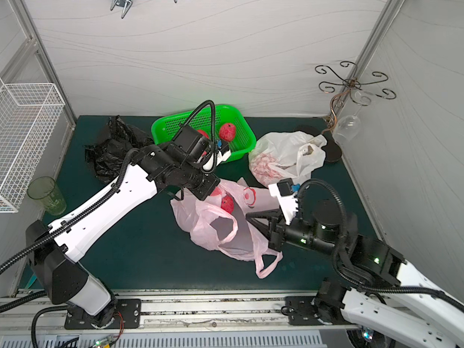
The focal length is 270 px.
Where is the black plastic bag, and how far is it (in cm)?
(117, 142), 97.6 cm
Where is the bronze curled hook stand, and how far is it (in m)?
(360, 95), 0.831 m
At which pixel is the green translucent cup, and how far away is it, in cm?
(42, 188), 85.8 cm
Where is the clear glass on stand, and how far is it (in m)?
(349, 125), 0.892 m
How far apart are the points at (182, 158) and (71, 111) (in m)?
0.863
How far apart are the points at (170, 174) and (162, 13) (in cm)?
63.1
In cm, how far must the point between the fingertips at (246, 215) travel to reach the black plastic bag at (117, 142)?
54.0
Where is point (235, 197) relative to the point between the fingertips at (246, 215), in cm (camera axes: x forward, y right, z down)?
8.2, -1.4, -2.8
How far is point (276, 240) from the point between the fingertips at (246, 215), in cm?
10.2
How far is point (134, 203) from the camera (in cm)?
48.9
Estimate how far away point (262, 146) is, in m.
1.080
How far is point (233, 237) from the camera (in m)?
0.607
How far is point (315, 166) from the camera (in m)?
1.004
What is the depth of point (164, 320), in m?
0.741
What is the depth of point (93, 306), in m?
0.602
